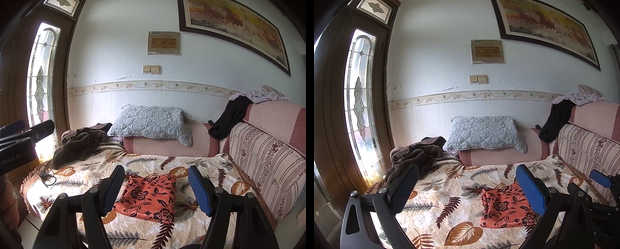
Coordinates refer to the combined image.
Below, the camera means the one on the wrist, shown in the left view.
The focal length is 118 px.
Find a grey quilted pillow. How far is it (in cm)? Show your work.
Pixel: (151, 121)
Edges: (117, 118), (189, 127)
Span in the image = sqrt((189 - 117)^2 + (127 - 118)^2) = 73 px
Real span ≈ 58.6 cm
Distance from the camera = focal length * real span / span in the image = 118 * 58.6 / 73 = 94.7 cm
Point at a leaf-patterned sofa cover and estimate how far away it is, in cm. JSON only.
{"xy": [206, 162], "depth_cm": 78.6}
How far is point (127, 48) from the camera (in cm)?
94.9
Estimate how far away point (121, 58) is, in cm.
99.1
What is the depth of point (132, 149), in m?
0.942
